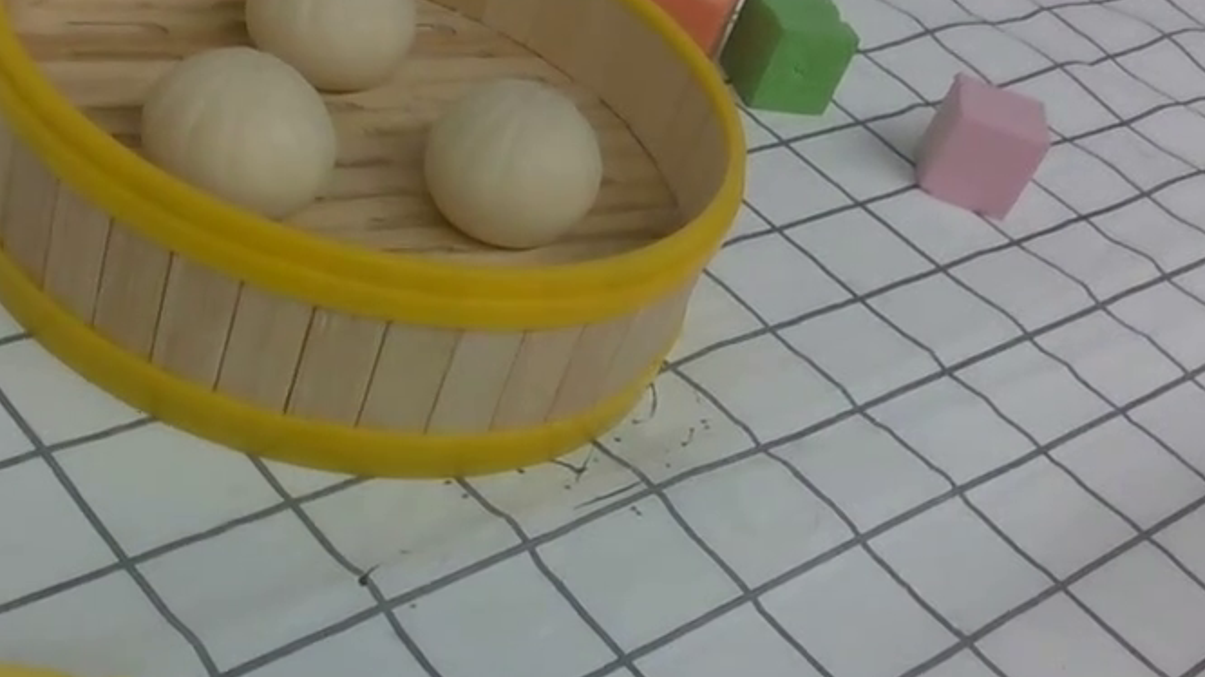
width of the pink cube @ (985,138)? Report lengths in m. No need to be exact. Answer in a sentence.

Width-wise, the pink cube @ (985,138) comes in at 0.04 m.

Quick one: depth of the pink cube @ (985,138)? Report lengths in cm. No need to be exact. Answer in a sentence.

In this image, the depth of the pink cube @ (985,138) is roughly 60 cm.

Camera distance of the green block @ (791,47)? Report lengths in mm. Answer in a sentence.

The depth of the green block @ (791,47) is 615 mm.

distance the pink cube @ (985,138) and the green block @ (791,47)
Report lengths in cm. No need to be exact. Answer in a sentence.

Between the pink cube @ (985,138) and the green block @ (791,47), the distance is 8 cm.

